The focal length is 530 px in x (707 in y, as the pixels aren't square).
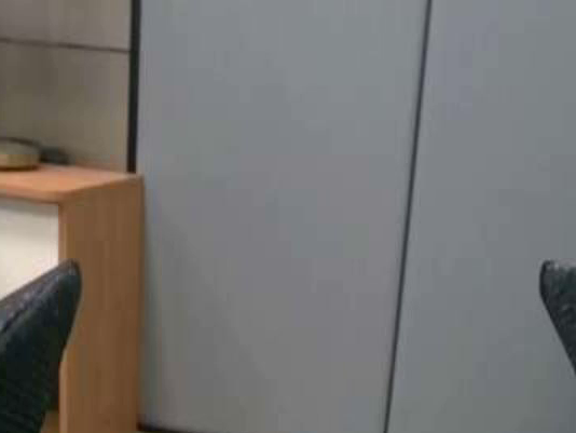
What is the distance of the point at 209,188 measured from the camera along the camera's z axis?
3.455 ft

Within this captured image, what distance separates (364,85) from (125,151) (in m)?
0.483

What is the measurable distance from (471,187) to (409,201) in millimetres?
112

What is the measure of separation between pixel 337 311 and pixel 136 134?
484 millimetres

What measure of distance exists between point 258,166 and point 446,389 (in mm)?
496

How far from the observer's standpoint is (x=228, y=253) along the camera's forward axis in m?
1.067

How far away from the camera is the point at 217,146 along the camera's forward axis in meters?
1.040

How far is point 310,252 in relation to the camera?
104.1 cm

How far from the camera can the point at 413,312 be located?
1027 mm

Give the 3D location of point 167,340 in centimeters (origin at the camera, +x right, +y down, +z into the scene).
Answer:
(-26.1, 20.2, 111.4)

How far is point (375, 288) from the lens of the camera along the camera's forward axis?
103.2 centimetres

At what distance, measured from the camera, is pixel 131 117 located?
1.057 m

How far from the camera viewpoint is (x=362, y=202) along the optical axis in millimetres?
1012

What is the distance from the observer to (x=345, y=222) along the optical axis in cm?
102.2

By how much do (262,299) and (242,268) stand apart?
6.4 cm

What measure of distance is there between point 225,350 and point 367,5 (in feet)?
1.897

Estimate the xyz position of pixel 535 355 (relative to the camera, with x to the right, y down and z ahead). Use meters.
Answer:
(0.469, 0.199, 1.002)

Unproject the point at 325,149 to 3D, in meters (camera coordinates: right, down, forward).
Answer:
(0.069, -0.093, 1.008)
